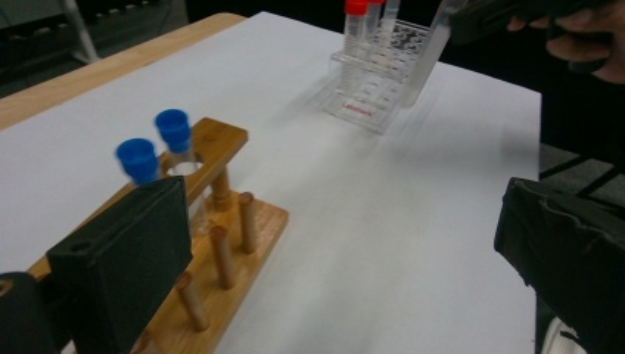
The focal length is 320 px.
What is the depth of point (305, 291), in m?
0.23
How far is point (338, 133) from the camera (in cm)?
36.6
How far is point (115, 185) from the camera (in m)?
0.28
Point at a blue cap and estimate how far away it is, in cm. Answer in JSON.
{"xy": [173, 120], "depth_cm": 16.1}
